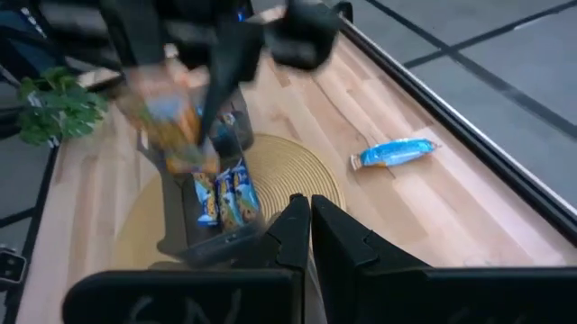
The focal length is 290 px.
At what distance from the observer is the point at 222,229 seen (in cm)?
42.8

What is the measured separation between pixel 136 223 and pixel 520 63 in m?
2.24

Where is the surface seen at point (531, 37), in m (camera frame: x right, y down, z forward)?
(1.618, -0.807, 1.916)

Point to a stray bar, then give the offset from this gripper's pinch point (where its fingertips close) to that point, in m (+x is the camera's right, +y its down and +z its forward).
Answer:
(395,154), offset (0.159, -0.027, 0.347)

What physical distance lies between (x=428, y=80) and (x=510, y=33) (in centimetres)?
75.4

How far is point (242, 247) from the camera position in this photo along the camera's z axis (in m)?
0.39

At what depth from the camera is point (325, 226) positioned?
0.08 meters

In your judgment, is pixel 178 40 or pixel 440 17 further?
pixel 440 17

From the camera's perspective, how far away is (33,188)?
1854 mm

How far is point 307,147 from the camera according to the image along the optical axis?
525 mm

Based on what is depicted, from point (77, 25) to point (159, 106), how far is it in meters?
0.09

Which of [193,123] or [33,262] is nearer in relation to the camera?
[193,123]

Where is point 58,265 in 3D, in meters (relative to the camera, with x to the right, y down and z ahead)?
(-0.364, 0.169, 0.464)

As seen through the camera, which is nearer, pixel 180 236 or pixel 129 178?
pixel 180 236

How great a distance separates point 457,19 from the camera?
2.20 meters

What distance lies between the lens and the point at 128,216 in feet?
1.64

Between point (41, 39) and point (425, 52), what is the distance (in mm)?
2094

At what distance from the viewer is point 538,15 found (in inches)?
80.72
